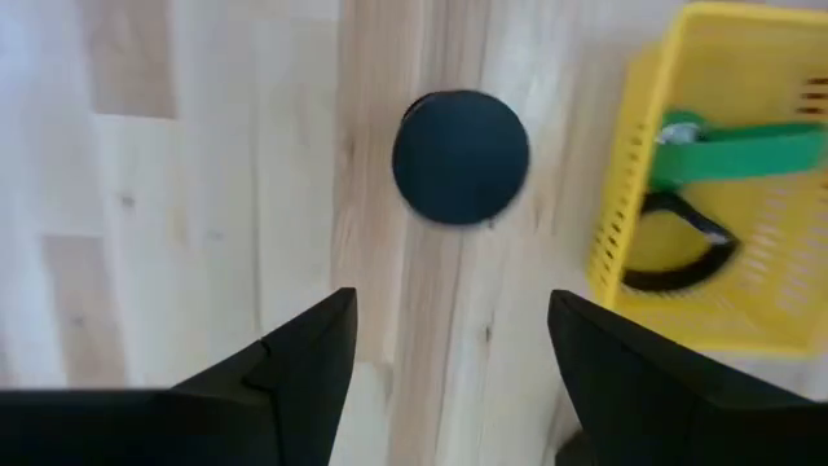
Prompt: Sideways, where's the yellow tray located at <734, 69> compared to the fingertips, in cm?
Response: right by 15.3

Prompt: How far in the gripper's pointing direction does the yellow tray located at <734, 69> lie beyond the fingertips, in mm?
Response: 135

